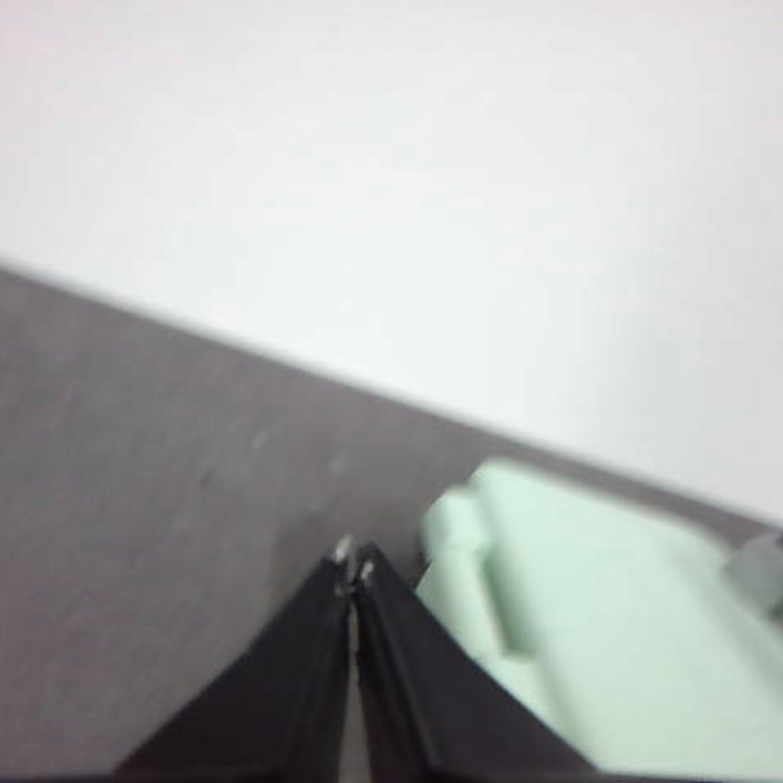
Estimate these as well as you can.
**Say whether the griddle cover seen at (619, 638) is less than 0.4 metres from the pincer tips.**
Yes

